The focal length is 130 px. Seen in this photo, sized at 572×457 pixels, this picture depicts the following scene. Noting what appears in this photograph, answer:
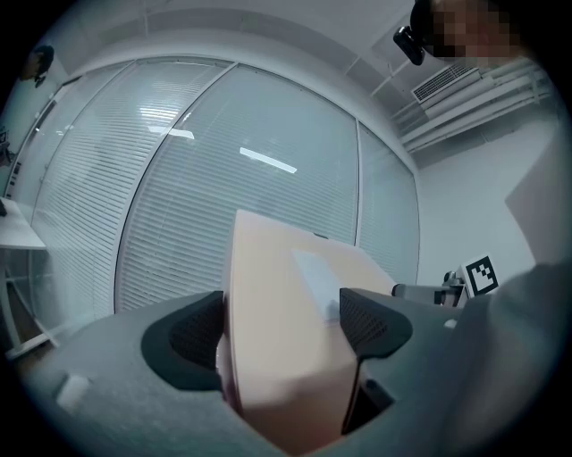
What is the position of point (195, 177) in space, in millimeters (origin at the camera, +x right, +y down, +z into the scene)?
(-373, -205, 473)

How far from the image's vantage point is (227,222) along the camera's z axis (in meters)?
0.50

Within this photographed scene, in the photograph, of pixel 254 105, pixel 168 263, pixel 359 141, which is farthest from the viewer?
pixel 359 141

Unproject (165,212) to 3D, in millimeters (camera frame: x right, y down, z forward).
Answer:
(-466, -55, 418)

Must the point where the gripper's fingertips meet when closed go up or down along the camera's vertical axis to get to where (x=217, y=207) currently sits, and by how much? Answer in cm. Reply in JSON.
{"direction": "up", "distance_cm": 13.1}

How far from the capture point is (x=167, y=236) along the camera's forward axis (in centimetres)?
41.3

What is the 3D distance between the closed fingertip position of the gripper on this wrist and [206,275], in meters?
0.48

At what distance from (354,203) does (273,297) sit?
820 millimetres

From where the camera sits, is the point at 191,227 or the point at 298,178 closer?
the point at 191,227

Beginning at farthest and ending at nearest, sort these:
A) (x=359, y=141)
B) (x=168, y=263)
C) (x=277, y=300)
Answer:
(x=359, y=141) → (x=168, y=263) → (x=277, y=300)

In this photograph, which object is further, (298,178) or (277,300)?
(298,178)

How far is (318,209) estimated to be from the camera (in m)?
0.66

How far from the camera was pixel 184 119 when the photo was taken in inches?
18.31

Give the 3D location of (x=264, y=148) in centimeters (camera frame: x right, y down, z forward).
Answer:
(-10.4, -38.5, 60.0)

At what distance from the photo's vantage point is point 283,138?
0.65 metres

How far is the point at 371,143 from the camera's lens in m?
0.98

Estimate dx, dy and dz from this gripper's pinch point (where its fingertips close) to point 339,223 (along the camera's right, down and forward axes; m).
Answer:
(0.277, -0.072, 0.589)

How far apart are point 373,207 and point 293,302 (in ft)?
3.15

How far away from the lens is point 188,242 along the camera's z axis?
441mm

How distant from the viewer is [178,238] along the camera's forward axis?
1.403ft

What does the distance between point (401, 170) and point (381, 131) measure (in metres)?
0.48

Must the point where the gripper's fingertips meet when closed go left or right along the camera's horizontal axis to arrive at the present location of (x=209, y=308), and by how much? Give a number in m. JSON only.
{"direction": "left", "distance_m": 0.050}

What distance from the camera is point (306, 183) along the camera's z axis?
656 mm

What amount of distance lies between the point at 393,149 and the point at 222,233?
1.80 metres

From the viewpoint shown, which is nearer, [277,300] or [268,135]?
[277,300]

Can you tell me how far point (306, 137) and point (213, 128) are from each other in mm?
509

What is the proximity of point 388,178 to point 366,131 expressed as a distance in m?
0.48
